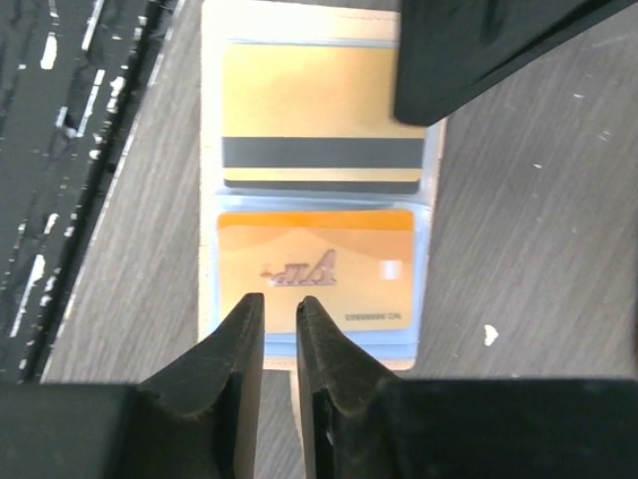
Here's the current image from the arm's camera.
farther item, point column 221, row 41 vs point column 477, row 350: Point column 477, row 350
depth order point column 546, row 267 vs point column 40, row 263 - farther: Point column 546, row 267
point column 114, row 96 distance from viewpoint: 19.9 cm
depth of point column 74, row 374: 21.9 cm
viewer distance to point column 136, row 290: 21.6 cm
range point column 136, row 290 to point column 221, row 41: 11.4 cm
